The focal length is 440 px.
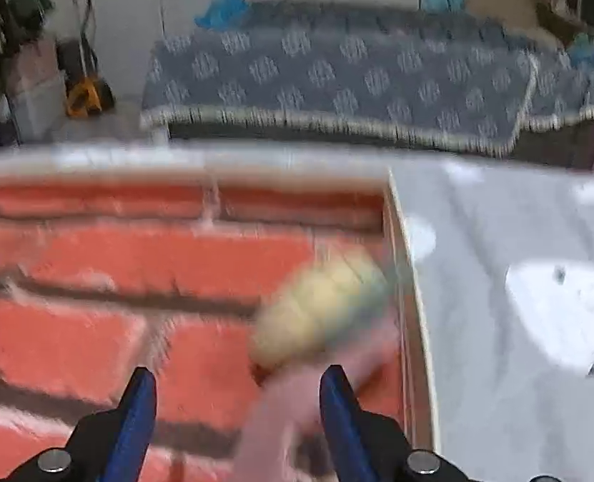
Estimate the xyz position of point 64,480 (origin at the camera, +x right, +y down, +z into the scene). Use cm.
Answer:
(-3.9, 4.2, 6.1)

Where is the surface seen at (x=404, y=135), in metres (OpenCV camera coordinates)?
(0.358, -0.348, 1.403)

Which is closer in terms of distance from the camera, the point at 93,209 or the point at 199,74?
the point at 93,209

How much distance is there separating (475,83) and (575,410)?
4.492 ft

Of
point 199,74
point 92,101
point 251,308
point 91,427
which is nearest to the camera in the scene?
point 91,427

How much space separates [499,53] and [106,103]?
255.4 centimetres

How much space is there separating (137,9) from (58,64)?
74.1 centimetres

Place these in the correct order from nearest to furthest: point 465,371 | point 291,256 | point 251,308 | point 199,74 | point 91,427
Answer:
point 91,427 → point 465,371 → point 251,308 → point 291,256 → point 199,74

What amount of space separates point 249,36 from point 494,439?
51.45 inches

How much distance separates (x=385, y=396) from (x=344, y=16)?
299.4cm

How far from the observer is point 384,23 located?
8.362ft

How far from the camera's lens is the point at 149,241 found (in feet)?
0.899

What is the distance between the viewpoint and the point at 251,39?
1.241 meters

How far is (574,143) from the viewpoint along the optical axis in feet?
4.662

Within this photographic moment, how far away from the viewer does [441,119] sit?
1377 millimetres

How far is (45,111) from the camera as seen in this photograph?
250.8cm

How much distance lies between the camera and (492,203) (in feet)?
1.056

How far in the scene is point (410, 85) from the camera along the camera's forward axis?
1320 mm

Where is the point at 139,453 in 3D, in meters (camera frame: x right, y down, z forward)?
(-0.033, 0.046, 0.084)

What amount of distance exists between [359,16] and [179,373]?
2.979m

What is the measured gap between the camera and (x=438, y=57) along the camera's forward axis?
1274 mm

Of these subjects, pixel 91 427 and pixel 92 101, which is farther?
pixel 92 101

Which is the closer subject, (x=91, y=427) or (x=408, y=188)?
(x=91, y=427)
